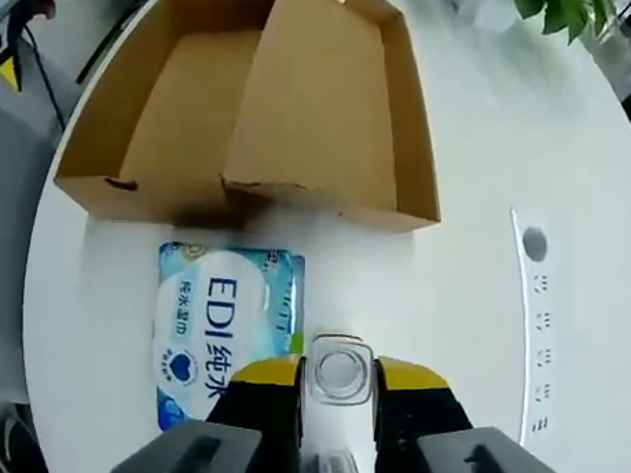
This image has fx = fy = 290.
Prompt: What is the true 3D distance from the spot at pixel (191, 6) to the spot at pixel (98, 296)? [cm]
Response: 36.0

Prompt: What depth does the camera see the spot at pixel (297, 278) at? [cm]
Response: 21.1

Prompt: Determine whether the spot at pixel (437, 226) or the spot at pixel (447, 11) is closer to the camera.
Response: spot at pixel (437, 226)

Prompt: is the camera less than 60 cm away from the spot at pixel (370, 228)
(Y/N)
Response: Y

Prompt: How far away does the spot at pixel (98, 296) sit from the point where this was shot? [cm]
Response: 21.6

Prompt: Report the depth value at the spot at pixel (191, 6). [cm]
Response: 26.6

